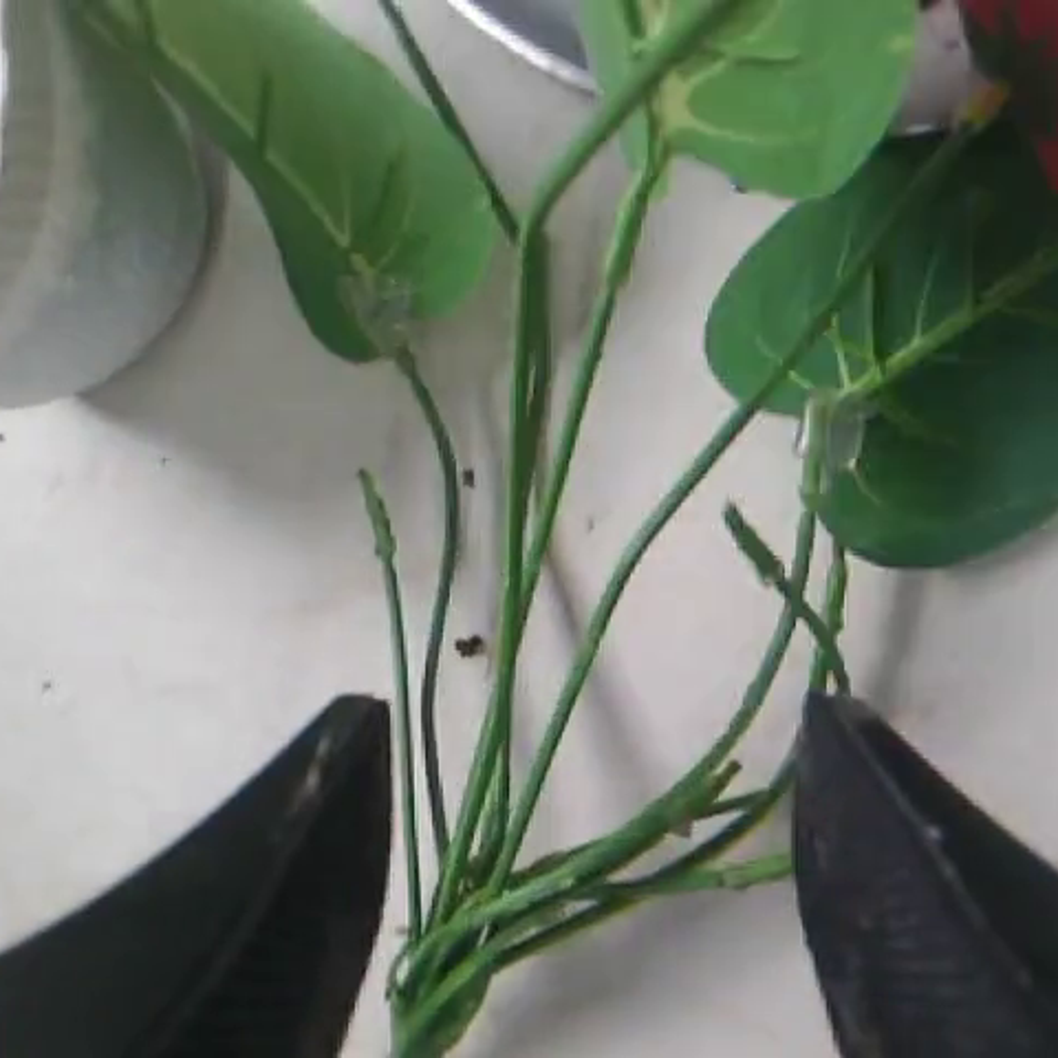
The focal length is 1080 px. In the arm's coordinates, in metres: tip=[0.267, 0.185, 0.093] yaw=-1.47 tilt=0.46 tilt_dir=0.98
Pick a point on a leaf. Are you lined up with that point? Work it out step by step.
Leaf: pixel (981, 375)
Going straight down, the gripper lands at: (773, 613)
Offset right in the picture ≈ 0.037 m
Offset up in the picture ≈ 0.048 m
Picture right, in the arm's axes = (cos(yaw), sin(yaw)) = (cos(-1.47), sin(-1.47)) = (0.101, -0.995)
Picture up, in the arm's axes = (-sin(yaw), cos(yaw)) = (0.995, 0.101)
Move = offset right · picture right + offset up · picture up = 0.037 · (0.101, -0.995) + 0.048 · (0.995, 0.101) = (0.051, -0.032) m
Goal = tip + move = (0.267, 0.185) + (0.051, -0.032) = (0.318, 0.153) m
Distance to move = √(0.051² + (-0.032)²) = 0.060 m
Lined up (within 0.02 m)? 0.060 ≥ 0.02, so no
